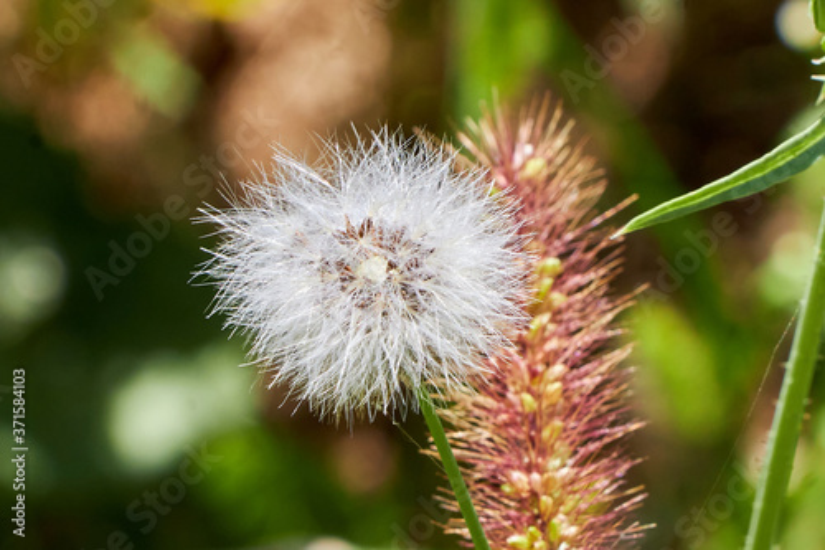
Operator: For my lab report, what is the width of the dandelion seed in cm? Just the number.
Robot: 2.8
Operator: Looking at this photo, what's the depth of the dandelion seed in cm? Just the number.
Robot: 11.8
